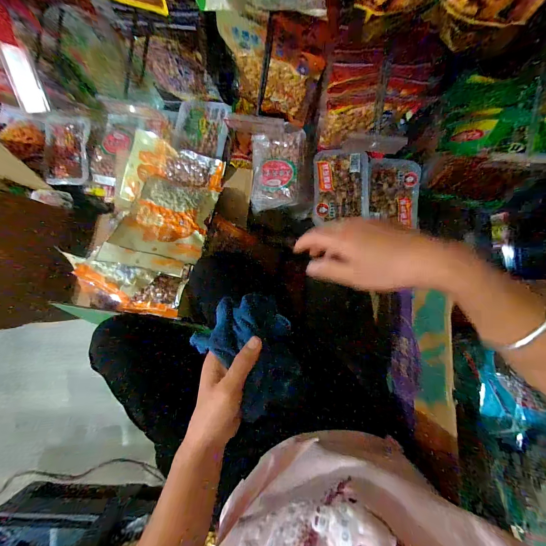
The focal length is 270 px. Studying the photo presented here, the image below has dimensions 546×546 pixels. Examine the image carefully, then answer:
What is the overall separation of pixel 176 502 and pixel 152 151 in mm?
609

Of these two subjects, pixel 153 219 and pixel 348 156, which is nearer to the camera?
pixel 153 219

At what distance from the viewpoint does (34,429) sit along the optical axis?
89.7 centimetres

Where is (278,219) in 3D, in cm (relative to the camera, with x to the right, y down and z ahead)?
(1.1, -11.5, 58.0)

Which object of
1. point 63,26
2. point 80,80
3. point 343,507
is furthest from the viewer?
point 80,80

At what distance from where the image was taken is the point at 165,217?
49.3cm

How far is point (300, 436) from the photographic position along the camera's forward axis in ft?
1.276

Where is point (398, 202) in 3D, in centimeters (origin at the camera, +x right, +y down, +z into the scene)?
(26.8, -15.2, 57.5)

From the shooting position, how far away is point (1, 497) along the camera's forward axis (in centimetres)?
87.9

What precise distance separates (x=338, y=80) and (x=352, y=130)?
0.084m

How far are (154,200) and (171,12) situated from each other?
297 mm

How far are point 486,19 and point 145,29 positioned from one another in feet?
1.591

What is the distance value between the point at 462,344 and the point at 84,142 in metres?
0.923

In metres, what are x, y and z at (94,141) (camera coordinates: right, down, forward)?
(-0.459, -0.338, 0.691)

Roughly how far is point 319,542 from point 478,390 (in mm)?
287

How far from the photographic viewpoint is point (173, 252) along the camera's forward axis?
1.512ft

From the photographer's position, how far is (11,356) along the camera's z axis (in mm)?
757

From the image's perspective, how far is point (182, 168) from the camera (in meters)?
0.579

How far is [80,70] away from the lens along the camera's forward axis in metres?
0.571

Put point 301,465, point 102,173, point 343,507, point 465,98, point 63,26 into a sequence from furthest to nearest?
point 102,173 → point 63,26 → point 465,98 → point 301,465 → point 343,507

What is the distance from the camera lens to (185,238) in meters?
0.492

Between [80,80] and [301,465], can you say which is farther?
[80,80]

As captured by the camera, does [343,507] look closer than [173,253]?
Yes
